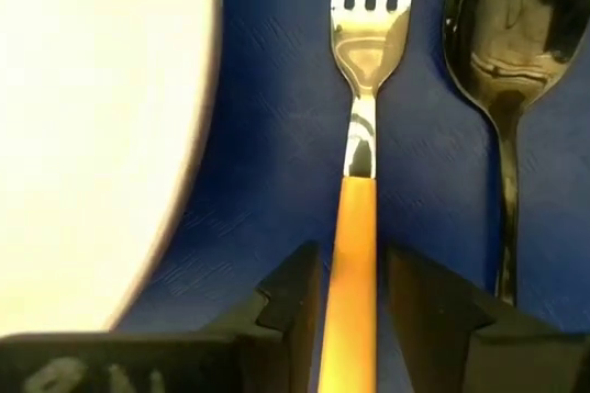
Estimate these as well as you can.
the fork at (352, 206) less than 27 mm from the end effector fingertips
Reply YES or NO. YES
